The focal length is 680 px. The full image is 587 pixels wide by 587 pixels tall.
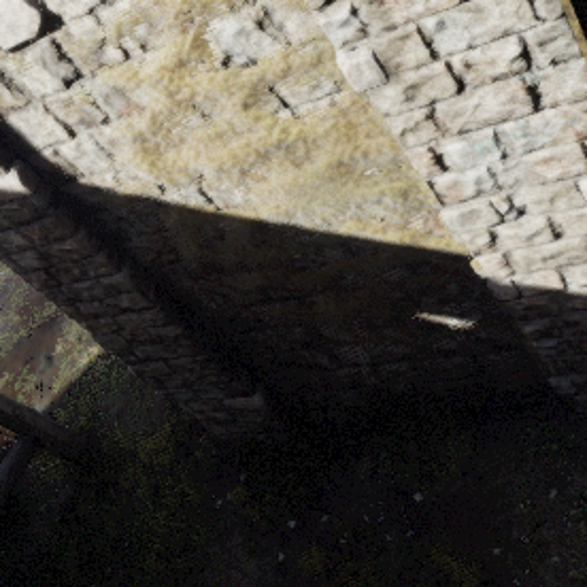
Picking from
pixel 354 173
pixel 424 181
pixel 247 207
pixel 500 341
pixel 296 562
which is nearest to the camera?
pixel 424 181

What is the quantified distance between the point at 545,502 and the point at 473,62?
5.10 m

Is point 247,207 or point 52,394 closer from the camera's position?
point 247,207

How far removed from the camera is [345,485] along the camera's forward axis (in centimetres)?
959

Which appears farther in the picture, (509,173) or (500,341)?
(500,341)

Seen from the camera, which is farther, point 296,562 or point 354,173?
point 296,562

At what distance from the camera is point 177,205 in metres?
6.35

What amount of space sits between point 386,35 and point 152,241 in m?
3.63

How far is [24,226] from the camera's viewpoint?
21.7 feet

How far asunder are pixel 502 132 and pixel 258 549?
7.00 m

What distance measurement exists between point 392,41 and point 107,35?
2120 millimetres

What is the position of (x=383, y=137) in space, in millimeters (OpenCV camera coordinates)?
(681, -1222, 5252)

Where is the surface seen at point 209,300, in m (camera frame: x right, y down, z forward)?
(-0.96, 0.04, 7.71)

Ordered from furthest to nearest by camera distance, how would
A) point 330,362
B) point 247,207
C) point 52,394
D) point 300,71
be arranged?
1. point 52,394
2. point 330,362
3. point 247,207
4. point 300,71

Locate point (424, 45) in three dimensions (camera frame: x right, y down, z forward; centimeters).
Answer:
(81, -155, 416)

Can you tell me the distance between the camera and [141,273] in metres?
7.33

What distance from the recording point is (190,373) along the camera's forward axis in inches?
343

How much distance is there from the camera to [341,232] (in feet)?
20.8

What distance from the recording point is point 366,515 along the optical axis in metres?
9.02

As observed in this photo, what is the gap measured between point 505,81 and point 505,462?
5.07m

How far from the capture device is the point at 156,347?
27.3ft

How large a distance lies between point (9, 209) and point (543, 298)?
4.93 m

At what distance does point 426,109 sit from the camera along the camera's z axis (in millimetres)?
4604
